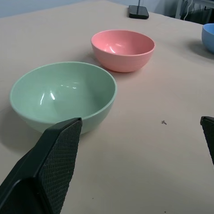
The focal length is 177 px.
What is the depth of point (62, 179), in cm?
7.1
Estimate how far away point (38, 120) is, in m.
0.175
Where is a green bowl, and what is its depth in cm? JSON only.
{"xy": [63, 95], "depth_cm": 27.0}
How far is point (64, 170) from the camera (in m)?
0.074
